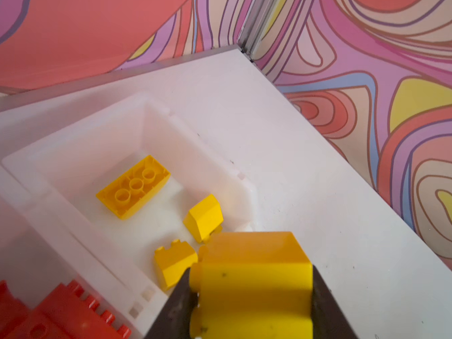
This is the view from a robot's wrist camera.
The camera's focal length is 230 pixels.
The real width of the yellow lego located at <127, 194> is roughly 35 millimetres.
The true length of the yellow lego located at <127, 194>, not its pixel size, is 64 millimetres.
The yellow lego located at <127, 194> lies at roughly 216 millimetres from the camera.
A string stretched from the yellow lego located at <127, 194> to the square yellow brick located at <203, 219> would measure 76 millimetres.
